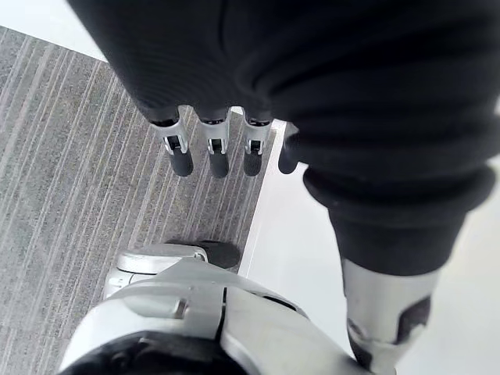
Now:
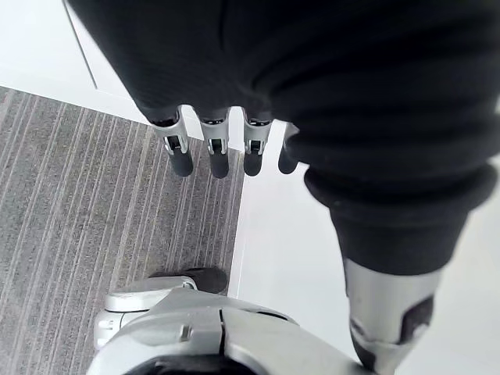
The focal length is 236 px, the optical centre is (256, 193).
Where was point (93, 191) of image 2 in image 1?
[120, 152]
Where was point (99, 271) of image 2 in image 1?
[120, 231]
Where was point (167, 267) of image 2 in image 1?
[183, 236]
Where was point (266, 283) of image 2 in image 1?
[277, 266]
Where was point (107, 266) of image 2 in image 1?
[127, 226]
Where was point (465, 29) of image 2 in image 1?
on the gripper
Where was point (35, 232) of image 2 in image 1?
[64, 186]
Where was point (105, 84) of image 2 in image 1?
hidden
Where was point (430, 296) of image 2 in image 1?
on the gripper
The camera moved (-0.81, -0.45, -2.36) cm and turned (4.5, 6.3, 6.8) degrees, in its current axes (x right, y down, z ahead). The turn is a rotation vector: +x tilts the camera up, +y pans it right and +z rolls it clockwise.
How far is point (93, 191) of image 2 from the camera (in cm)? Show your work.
Match in image 1: (120, 152)
Lens distortion: small
Without the rotation = (120, 152) rotated by (-4.5, -6.3, -6.8) degrees = (81, 188)
Parallax in x = 81 - 93 = -12 px
Pixels from centre = 81 - 256 = -175 px
Depth = (focal length * move right - pixels from centre * move ahead) / parallax = (236 * (-0.81) - (-175) * (-2.36)) / (-12) = (-191.16 - 413) / (-12) = -604.16 / (-12) = 50.3 cm
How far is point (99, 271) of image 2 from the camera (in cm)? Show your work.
Match in image 1: (120, 231)
Lens distortion: small
Without the rotation = (120, 231) rotated by (-4.5, -6.3, -6.8) degrees = (87, 273)
Parallax in x = 87 - 99 = -12 px
Pixels from centre = 87 - 256 = -169 px
Depth = (focal length * move right - pixels from centre * move ahead) / parallax = (236 * (-0.81) - (-169) * (-2.36)) / (-12) = (-191.16 - 398.84) / (-12) = -590 / (-12) = 49.2 cm
